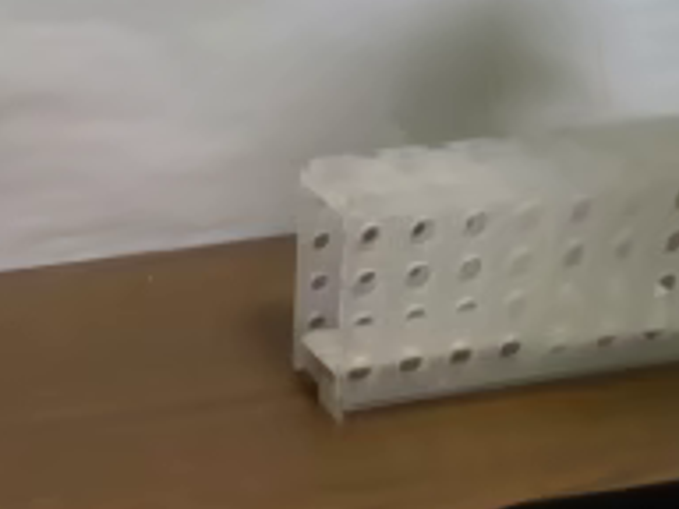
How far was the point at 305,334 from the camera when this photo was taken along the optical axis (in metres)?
0.492

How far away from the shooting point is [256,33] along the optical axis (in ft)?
2.048

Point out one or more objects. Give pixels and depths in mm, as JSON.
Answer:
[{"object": "white rack", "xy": [528, 259], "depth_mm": 509}]

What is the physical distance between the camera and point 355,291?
0.484 meters

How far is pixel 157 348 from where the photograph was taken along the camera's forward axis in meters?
0.538

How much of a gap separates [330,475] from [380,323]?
7.4 centimetres

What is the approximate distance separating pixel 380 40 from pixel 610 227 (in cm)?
19.2

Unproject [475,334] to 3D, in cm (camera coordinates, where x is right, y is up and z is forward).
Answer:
(5.4, -3.4, 51.5)

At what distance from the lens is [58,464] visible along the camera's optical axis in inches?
17.41

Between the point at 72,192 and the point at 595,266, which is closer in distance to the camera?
the point at 595,266

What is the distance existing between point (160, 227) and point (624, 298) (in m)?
0.243

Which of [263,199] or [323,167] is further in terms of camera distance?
[263,199]

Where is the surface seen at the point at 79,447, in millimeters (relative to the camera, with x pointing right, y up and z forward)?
(-104, -78, 457)

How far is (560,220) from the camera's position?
0.507 meters

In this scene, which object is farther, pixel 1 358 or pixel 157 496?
pixel 1 358

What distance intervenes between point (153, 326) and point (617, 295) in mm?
203

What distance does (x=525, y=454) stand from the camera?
476 mm

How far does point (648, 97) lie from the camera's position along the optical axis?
2.394 feet
